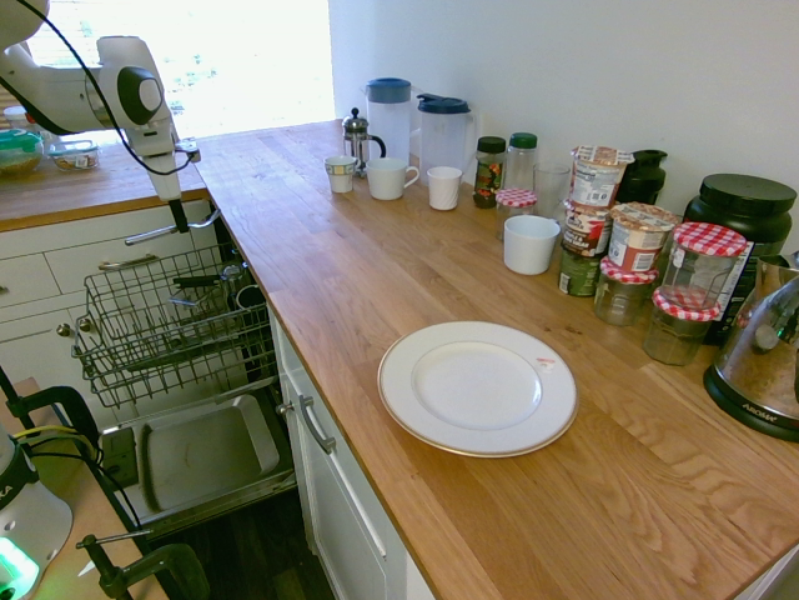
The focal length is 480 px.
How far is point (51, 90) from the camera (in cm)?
71.5
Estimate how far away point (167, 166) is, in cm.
83.2
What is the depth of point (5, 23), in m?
0.53
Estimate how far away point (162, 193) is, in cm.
84.5
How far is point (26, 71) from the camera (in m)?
0.67
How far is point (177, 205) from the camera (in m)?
0.94
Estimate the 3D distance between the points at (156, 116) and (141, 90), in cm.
9.0
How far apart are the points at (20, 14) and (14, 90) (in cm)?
19.7
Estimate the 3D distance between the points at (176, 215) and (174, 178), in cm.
13.1
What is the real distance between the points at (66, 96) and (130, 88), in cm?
9.2
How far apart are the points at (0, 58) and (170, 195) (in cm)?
28.7
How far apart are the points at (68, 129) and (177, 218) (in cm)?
24.2
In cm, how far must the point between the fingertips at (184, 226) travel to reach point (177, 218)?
2.9
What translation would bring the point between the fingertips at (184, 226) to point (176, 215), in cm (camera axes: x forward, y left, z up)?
-3.0, 0.1, 1.8
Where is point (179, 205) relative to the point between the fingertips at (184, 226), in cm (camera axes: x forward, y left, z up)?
-4.1, -0.9, 3.6
